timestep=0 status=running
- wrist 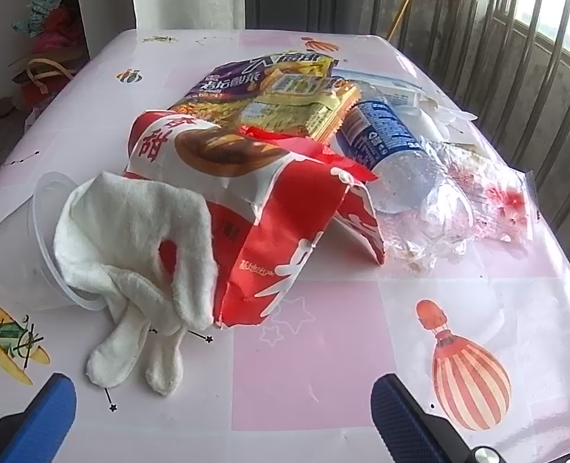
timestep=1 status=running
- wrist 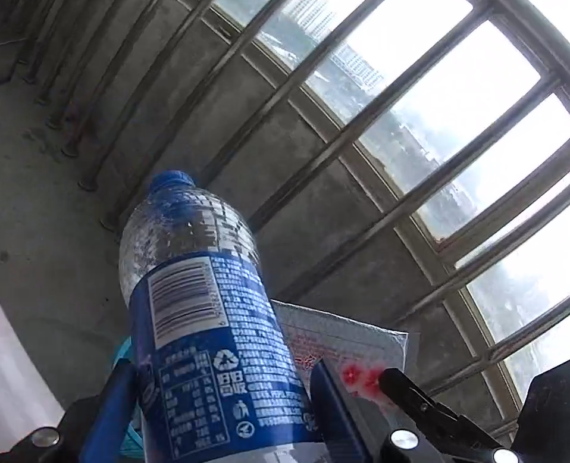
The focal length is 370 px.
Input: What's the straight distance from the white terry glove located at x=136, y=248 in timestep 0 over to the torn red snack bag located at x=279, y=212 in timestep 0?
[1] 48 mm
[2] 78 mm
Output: 2
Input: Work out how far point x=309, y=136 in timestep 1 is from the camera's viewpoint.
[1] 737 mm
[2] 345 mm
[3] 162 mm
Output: 1
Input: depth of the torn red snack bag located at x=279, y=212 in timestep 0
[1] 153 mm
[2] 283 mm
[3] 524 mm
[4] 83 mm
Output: 1
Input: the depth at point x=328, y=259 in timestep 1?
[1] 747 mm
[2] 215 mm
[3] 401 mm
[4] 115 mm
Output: 1
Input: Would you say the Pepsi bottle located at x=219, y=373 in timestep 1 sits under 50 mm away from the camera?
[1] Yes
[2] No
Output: 2
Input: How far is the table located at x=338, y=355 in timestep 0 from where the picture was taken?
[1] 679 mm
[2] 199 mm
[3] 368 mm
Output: 2
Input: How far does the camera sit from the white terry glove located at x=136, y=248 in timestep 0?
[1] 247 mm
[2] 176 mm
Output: 2
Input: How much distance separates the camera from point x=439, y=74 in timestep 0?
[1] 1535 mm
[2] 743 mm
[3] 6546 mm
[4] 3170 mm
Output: 1
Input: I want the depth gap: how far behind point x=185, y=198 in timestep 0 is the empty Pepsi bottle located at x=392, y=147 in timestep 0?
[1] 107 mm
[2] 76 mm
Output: 2
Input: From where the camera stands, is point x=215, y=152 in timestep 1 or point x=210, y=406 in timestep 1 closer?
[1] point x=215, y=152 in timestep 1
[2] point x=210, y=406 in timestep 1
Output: 2
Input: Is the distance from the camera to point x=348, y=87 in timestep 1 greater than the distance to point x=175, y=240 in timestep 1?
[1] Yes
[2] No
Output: 1
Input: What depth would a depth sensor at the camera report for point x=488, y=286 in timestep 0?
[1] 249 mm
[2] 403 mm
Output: 1
